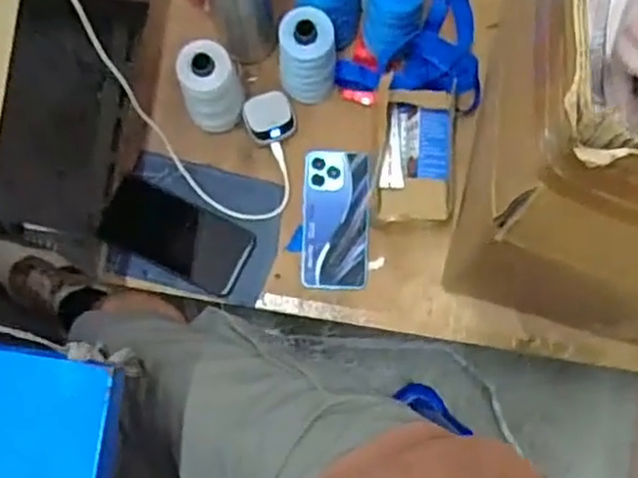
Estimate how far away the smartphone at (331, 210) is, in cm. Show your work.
Edge pixels: (337, 150), (333, 290)
Actual size parallel to the image plane ≈ 16.7 cm
Apparent size = sqrt((337 - 333)^2 + (290 - 150)^2) = 140 px
Focal length ≈ 690 px
Distance from the camera = focal length * actual size / apparent size = 690 * 16.7 / 140 = 82.3 cm
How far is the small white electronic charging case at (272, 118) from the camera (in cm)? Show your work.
Edge pixels: (263, 93), (278, 142)
Actual size parallel to the image plane ≈ 6.1 cm
Apparent size = sqrt((278 - 263)^2 + (142 - 93)^2) = 51 px
Distance from the camera = focal length * actual size / apparent size = 690 * 6.1 / 51 = 82.5 cm
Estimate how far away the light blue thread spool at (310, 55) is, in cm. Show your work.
Edge pixels: (307, 6), (307, 104)
Actual size parallel to the image plane ≈ 11.1 cm
Apparent size = 104 - 6 = 98 px
Distance from the camera = focal length * actual size / apparent size = 690 * 11.1 / 98 = 78.2 cm
